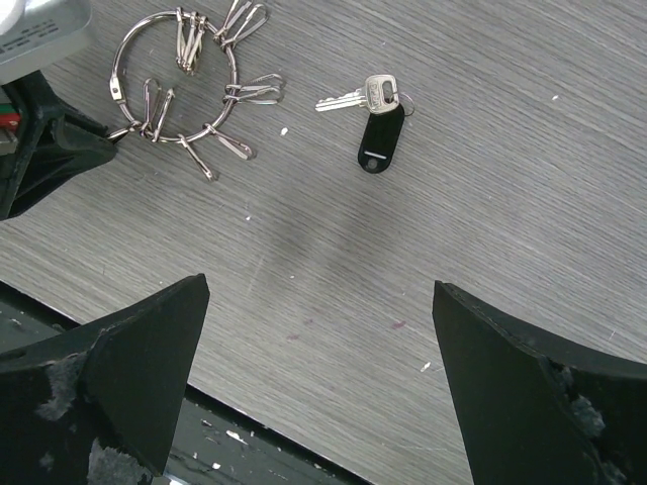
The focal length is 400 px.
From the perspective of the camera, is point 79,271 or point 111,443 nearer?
point 111,443

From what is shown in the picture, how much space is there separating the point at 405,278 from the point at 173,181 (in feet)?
0.56

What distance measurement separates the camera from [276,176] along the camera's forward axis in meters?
0.26

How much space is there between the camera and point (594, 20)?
9.52 inches

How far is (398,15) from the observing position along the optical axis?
0.25 meters

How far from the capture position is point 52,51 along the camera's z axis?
0.411 feet

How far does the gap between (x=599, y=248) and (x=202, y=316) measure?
25.2 centimetres

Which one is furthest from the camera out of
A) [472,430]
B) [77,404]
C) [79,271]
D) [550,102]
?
[79,271]

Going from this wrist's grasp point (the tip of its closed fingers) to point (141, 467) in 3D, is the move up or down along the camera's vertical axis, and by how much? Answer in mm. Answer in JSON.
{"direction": "down", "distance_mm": 39}

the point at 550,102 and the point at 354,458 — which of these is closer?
the point at 550,102

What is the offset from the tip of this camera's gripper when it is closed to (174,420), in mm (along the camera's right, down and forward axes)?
(-44, 38, -27)

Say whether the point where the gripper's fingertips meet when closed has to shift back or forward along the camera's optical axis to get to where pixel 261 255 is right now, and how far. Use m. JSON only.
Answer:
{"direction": "forward", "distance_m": 0.119}

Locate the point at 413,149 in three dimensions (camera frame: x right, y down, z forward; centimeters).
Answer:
(5.7, -6.0, 25.6)

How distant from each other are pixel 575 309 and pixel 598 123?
0.12m

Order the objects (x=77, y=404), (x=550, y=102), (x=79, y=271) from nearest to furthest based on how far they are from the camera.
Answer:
(x=77, y=404), (x=550, y=102), (x=79, y=271)

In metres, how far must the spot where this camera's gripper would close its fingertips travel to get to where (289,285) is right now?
0.12

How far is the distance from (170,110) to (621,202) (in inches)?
11.83

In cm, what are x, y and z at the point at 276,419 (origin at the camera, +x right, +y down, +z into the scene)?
(-3.5, 12.7, 28.2)

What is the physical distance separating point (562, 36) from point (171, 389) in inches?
11.34

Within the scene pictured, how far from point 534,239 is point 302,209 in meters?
0.15

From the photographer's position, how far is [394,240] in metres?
0.26

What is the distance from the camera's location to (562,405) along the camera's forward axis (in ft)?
0.23

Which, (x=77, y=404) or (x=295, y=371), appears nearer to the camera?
(x=77, y=404)

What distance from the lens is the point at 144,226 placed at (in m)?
0.27

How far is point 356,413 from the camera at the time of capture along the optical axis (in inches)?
10.96

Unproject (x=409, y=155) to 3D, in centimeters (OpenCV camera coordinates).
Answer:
(5.5, -5.6, 25.6)

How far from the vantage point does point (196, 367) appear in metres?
0.28
